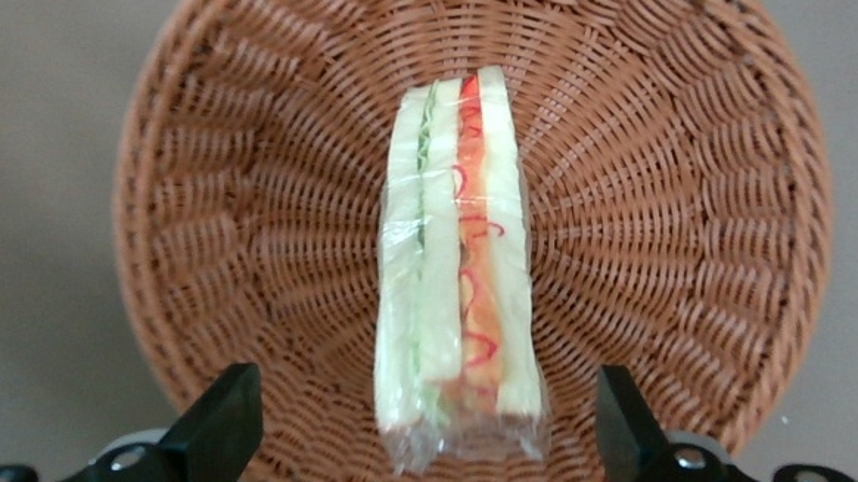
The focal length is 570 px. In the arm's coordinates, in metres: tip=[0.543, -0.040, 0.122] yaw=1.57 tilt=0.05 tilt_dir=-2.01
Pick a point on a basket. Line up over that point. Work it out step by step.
Basket: at (267, 78)
Spot straight below the gripper: (433, 373)
Offset right in the picture ~ -0.085 m
Offset up in the picture ~ 0.089 m
Picture right, in the arm's axes = (cos(yaw), sin(yaw)) = (cos(1.57), sin(1.57)) = (0.001, 1.000)
Picture up, in the arm's axes = (-sin(yaw), cos(yaw)) = (-1.000, 0.001)
Move = offset right * picture right + offset up * picture up = -0.085 * (0.001, 1.000) + 0.089 * (-1.000, 0.001) = (-0.089, -0.085) m
Goal = tip + move = (0.543, -0.040) + (-0.089, -0.085) = (0.454, -0.125) m
Length of the move = sqrt((-0.089)**2 + (-0.085)**2) = 0.123 m
Already lined up (within 0.02 m)? 0.123 >= 0.02, so no
